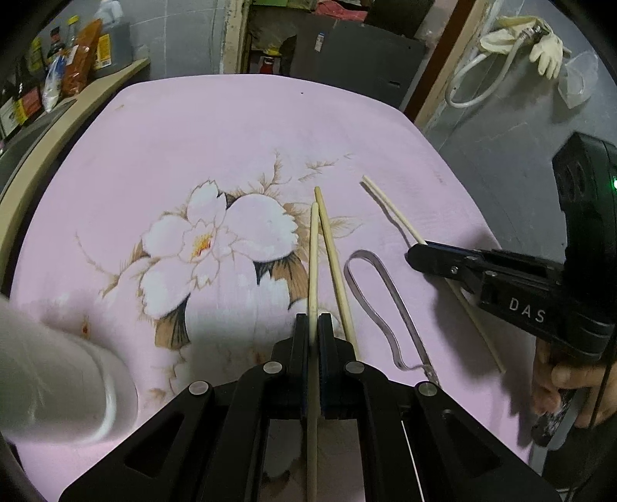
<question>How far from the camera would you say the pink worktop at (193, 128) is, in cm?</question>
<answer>Approx. 17.8 centimetres</answer>
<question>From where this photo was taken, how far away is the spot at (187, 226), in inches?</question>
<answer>Approx. 5.2 inches</answer>
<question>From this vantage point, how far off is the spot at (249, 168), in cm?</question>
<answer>Approx. 16.6 centimetres</answer>
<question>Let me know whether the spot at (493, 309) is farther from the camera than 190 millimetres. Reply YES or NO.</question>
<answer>NO</answer>
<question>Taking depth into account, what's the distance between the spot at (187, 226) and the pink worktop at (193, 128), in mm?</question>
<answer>Approx. 119 millimetres</answer>
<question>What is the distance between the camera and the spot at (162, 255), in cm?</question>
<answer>Approx. 12.0 centimetres</answer>
